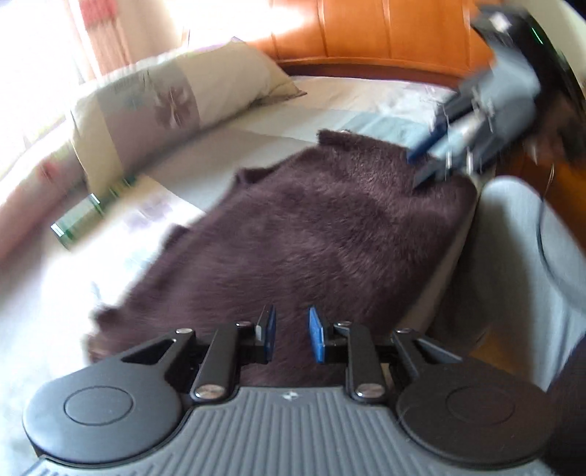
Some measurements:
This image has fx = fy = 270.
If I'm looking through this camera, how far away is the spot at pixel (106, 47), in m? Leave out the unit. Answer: 1.450
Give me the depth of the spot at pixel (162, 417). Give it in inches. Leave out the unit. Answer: 2.0
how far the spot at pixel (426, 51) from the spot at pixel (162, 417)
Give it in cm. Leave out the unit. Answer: 95.8
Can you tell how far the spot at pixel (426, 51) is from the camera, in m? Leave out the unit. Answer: 0.598
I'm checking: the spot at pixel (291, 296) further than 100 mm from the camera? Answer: Yes
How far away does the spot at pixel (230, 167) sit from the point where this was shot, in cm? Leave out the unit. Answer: 52.8
